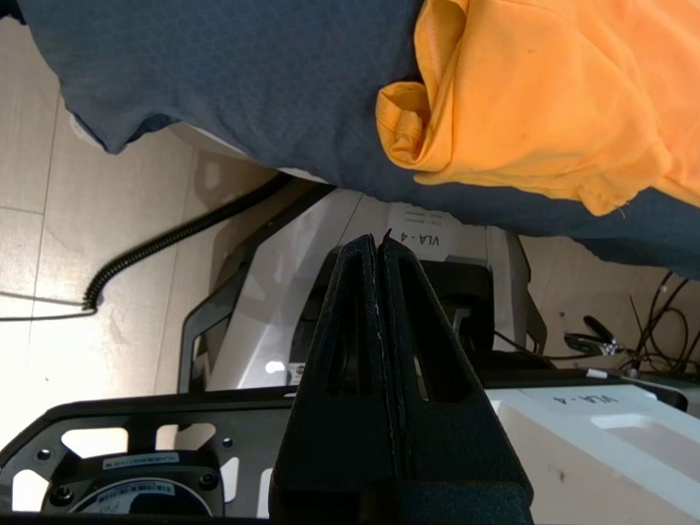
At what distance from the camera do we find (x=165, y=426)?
0.30 meters

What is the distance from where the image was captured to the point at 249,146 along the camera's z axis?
0.39m

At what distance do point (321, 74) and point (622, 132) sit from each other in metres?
0.20

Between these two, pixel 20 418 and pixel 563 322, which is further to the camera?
pixel 563 322

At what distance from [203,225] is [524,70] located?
68.6 centimetres

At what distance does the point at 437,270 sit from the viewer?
2.390 ft

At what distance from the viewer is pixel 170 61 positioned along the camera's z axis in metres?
0.28

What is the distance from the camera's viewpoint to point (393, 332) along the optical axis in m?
0.10

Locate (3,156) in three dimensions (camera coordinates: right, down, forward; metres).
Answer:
(-0.557, -0.171, 0.736)

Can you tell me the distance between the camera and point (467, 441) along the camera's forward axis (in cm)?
7.8

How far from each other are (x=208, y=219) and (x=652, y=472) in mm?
744

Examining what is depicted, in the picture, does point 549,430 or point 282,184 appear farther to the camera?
point 282,184

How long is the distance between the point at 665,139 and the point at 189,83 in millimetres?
311

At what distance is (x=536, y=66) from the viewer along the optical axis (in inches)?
10.62

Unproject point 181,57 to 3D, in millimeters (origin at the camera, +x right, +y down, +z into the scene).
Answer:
(-100, -121, 277)

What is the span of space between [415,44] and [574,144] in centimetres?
12.1

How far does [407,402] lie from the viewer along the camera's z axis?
0.280ft

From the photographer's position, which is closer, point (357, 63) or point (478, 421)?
point (478, 421)

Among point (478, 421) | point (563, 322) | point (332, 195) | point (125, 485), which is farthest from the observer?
point (563, 322)

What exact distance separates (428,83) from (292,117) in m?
0.10

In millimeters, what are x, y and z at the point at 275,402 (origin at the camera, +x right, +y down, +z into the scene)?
(-51, 94, 317)

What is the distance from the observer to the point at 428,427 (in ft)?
0.26

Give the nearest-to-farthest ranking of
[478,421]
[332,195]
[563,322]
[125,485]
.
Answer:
[478,421]
[125,485]
[332,195]
[563,322]
